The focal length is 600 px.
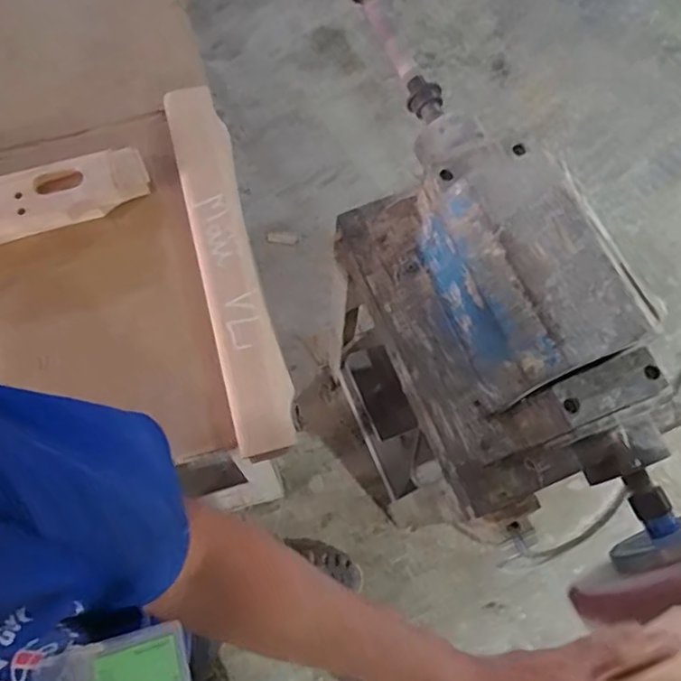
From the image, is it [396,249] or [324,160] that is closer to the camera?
[396,249]

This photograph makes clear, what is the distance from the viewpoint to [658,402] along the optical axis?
62.6 cm

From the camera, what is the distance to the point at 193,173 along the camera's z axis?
742mm

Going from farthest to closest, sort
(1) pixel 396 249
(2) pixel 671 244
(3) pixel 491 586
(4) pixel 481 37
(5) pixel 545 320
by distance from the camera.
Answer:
1. (4) pixel 481 37
2. (2) pixel 671 244
3. (3) pixel 491 586
4. (1) pixel 396 249
5. (5) pixel 545 320

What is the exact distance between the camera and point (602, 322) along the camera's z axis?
1.994 ft

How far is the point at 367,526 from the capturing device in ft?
4.73

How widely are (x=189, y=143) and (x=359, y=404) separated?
71.4 cm

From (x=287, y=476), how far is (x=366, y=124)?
3.365 feet

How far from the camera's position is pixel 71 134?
30.67 inches

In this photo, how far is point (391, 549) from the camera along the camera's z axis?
4.660 ft

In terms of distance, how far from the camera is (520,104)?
1845 mm

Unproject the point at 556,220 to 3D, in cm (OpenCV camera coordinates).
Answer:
(23.1, -12.8, 64.0)

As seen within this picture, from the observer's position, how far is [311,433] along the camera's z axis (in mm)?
1469

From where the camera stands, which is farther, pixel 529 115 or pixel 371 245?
pixel 529 115

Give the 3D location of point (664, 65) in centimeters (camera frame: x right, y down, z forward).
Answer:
(101.3, -86.0, 187.3)

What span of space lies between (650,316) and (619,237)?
120.1 centimetres

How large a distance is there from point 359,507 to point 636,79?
5.089 ft

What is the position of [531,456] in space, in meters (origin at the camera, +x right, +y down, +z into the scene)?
(0.231, 0.140, 0.724)

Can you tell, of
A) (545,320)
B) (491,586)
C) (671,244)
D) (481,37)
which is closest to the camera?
(545,320)

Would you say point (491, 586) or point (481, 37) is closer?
point (491, 586)

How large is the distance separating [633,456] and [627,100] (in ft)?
5.28

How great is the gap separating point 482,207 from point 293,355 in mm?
991

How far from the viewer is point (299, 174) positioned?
5.684 feet
